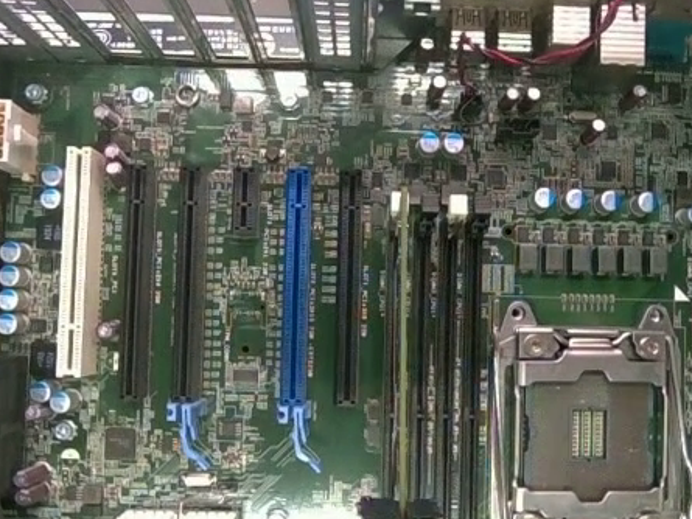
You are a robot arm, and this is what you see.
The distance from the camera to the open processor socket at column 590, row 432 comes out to 0.23 metres.
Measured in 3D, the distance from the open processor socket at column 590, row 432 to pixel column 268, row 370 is 0.13 metres.
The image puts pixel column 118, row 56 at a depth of 0.25 metres.
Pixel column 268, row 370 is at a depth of 0.24 metres.
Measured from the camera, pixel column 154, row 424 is 0.24 metres away.
